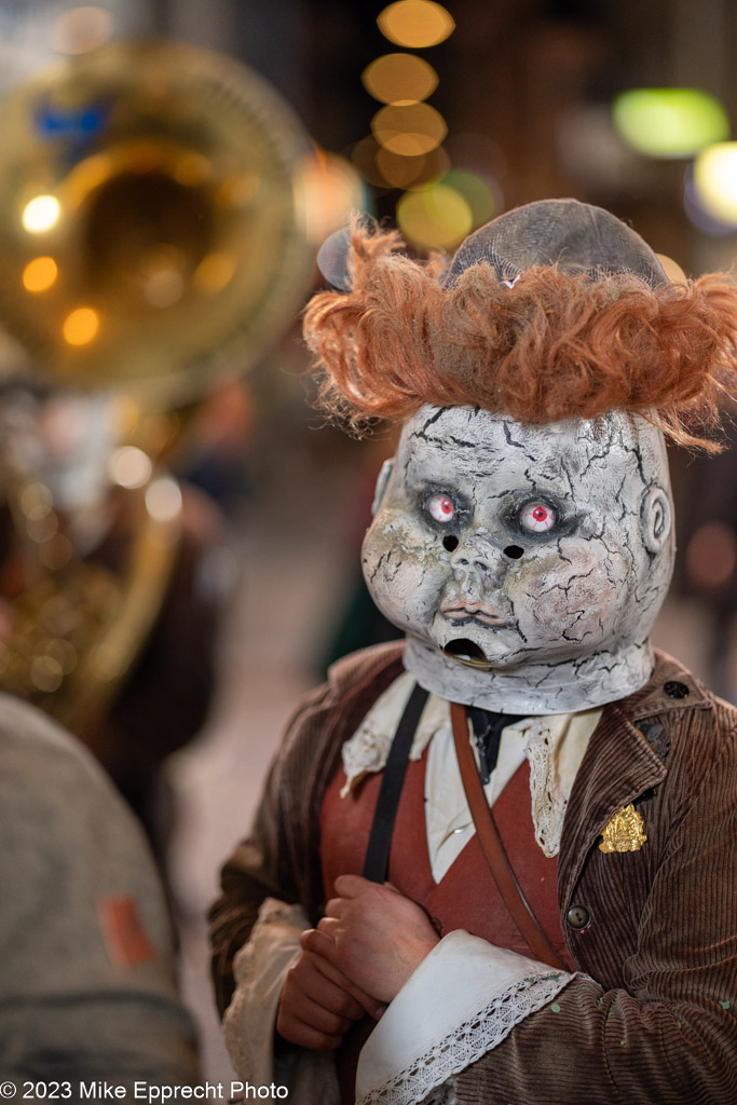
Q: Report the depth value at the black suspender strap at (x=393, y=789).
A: Approx. 1.66 m
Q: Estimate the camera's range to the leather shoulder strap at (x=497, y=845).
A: Approx. 1.58 m
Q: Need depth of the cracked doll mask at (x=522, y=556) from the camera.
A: Approx. 1.53 m
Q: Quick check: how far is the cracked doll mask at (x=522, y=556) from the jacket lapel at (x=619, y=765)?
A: Approx. 0.21 m
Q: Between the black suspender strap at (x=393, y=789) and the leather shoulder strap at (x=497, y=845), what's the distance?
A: Approx. 0.13 m
